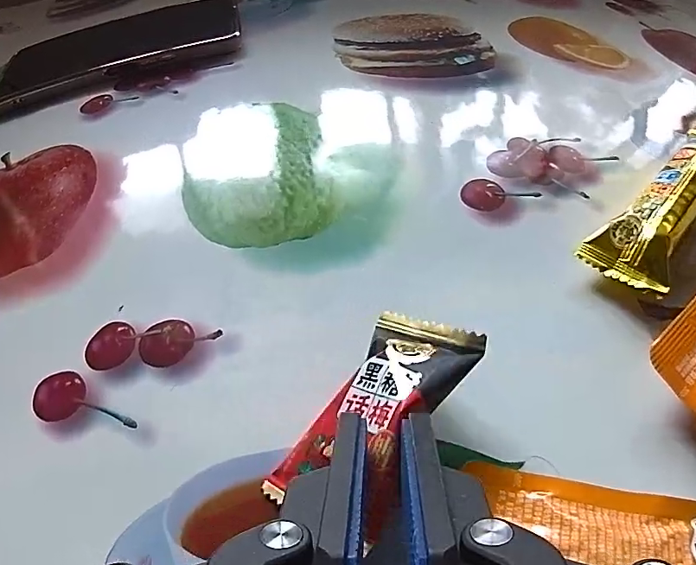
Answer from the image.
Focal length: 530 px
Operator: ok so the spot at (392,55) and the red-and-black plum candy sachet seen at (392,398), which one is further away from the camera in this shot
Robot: spot at (392,55)
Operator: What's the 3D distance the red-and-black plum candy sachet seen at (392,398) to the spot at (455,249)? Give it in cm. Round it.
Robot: 9
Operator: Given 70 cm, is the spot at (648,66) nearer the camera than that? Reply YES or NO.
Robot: YES
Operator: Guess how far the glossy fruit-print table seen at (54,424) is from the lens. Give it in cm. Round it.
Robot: 15
